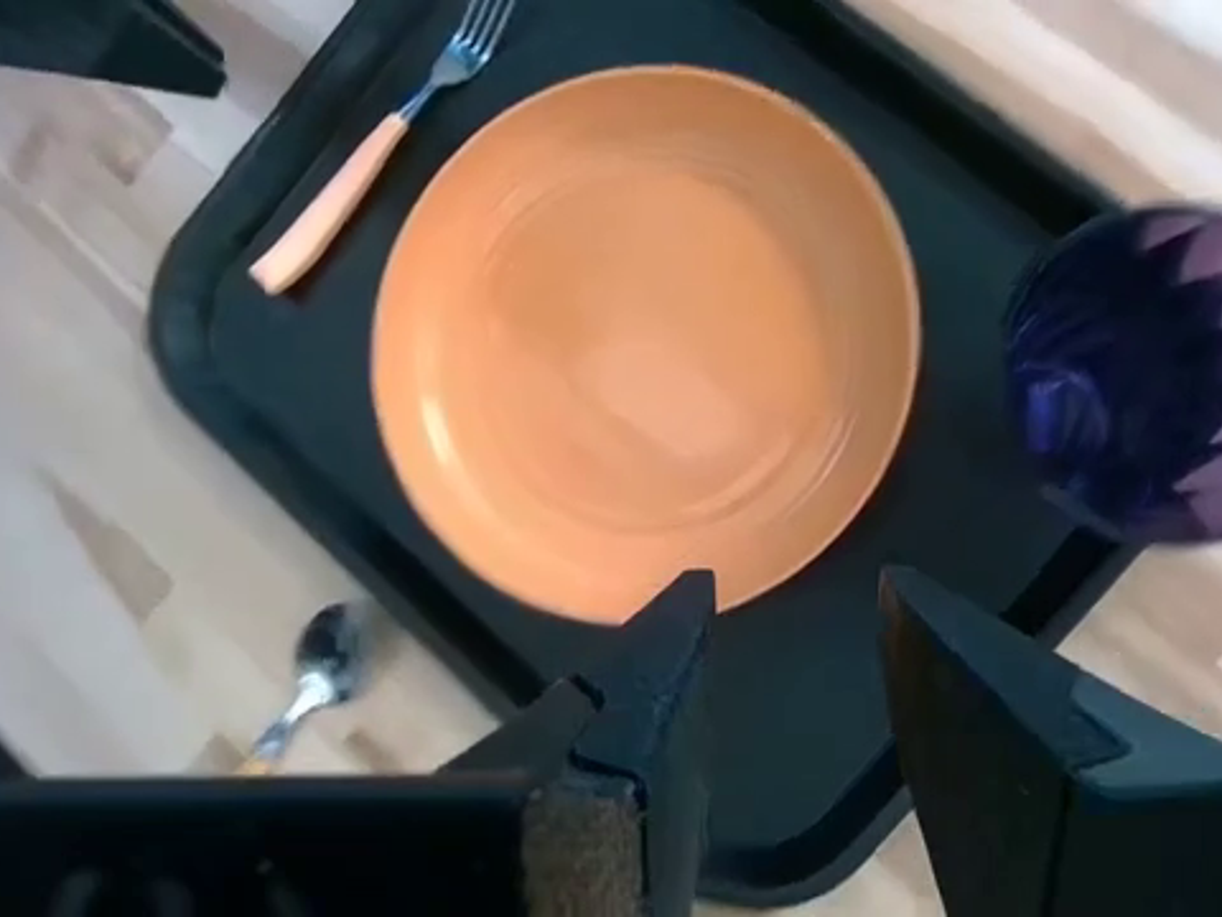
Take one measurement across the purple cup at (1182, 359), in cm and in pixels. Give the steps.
Actual size ≈ 9.1 cm
Opposite edges: (1182, 207), (1182, 543)
Apparent size = 543 - 207 = 336 px
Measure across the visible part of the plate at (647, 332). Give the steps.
Actual size ≈ 24.9 cm
Opposite edges: (375, 345), (917, 345)
Apparent size = 917 - 375 = 542 px
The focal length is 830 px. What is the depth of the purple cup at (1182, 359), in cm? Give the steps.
Distance from the camera = focal length × actual size / apparent size = 830 × 9.1 / 336 = 22.5 cm
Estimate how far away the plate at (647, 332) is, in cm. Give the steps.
Distance from the camera = focal length × actual size / apparent size = 830 × 24.9 / 542 = 38.1 cm
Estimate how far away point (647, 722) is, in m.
0.065
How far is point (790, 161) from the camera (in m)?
0.374
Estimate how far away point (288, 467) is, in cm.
41.8
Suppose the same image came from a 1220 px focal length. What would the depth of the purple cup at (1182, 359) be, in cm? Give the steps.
Distance from the camera = focal length × actual size / apparent size = 1220 × 9.1 / 336 = 33.0 cm
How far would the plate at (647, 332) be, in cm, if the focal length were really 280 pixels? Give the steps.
Distance from the camera = focal length × actual size / apparent size = 280 × 24.9 / 542 = 12.9 cm
